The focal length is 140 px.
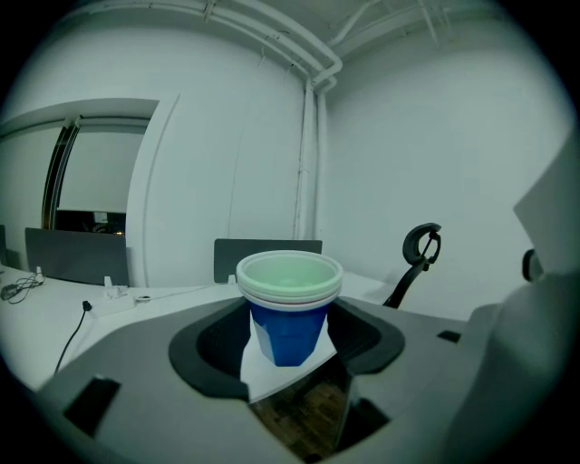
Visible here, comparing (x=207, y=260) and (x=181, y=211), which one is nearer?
(x=181, y=211)

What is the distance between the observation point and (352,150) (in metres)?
1.130

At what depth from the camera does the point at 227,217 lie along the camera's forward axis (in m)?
0.781

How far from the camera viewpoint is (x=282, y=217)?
3.390 ft

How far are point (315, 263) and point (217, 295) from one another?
0.645 meters

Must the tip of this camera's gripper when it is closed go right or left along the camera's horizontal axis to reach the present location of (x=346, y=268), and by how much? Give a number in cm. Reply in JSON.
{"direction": "right", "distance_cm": 48.9}

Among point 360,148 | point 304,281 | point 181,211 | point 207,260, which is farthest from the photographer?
point 360,148

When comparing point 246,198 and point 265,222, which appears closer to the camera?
point 246,198

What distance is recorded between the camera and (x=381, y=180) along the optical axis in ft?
3.106

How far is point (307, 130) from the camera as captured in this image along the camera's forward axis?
3.504ft

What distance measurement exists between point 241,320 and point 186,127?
1003mm

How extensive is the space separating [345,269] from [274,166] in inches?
40.68

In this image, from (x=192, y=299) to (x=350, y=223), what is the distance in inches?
47.35

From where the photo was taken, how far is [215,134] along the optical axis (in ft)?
2.237

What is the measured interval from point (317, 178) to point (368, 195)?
1.533ft

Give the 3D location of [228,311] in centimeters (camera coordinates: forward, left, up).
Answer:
(6.4, 3.3, -4.4)

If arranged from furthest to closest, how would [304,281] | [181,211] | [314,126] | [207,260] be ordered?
[314,126] > [207,260] > [181,211] > [304,281]

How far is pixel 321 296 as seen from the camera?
66 millimetres

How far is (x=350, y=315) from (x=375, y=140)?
143.1cm

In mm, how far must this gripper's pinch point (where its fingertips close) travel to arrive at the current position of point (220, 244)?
651

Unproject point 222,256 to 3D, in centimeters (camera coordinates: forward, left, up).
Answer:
(66.2, 34.7, -13.8)

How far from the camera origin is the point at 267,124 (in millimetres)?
896

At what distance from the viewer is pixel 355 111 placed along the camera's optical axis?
1087 mm

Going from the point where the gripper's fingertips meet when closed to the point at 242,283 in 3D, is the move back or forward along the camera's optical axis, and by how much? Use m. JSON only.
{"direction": "back", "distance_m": 0.038}

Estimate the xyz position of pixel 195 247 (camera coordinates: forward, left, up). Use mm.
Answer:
(674, 524, -98)

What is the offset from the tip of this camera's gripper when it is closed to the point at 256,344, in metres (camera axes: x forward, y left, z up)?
(0.211, 0.101, -0.277)

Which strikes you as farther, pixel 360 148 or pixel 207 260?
pixel 360 148
